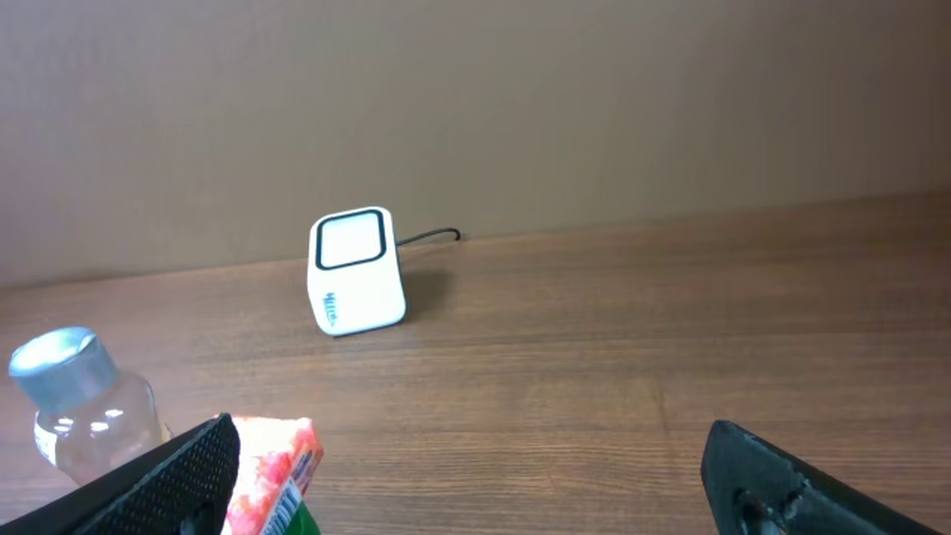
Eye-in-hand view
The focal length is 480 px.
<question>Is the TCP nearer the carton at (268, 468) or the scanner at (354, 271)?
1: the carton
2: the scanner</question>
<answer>1</answer>
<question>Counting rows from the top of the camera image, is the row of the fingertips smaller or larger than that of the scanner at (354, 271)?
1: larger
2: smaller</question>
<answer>1</answer>
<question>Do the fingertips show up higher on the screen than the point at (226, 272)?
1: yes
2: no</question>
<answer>2</answer>
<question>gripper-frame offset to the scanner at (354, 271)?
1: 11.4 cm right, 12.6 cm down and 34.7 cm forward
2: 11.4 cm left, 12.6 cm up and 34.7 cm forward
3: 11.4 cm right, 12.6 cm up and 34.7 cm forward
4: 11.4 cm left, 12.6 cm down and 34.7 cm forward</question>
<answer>4</answer>
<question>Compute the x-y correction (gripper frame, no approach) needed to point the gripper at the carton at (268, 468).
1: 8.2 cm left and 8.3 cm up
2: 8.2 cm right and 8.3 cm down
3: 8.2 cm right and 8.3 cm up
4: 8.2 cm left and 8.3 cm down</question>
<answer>4</answer>
